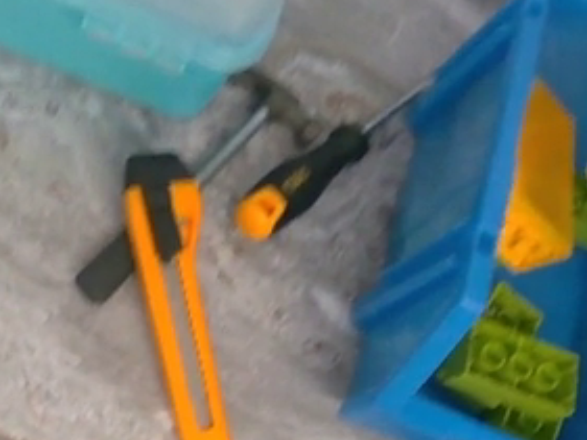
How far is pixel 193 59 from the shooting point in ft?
1.27

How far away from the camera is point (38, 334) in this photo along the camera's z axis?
0.37 meters

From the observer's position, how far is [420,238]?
1.425ft

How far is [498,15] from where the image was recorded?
1.468ft

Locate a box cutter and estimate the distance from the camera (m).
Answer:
(182, 318), 0.394 m

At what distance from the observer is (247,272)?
43.5 centimetres

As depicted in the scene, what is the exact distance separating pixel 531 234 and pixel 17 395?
0.27 m

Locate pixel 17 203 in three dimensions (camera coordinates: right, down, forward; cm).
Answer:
(-13.6, -0.9, 39.5)

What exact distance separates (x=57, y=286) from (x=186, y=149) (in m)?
0.11

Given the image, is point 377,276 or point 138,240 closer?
point 138,240

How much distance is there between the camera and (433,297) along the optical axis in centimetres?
37.7

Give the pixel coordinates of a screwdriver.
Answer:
[314, 184]

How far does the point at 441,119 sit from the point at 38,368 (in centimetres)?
26.3

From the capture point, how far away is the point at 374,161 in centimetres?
50.1

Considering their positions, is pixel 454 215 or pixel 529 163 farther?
pixel 529 163

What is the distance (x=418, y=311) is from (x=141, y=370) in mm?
134

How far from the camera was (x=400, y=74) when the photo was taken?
1.759 ft

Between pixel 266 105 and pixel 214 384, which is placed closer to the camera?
pixel 214 384

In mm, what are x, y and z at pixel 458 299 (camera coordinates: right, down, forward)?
(66, 33, 344)
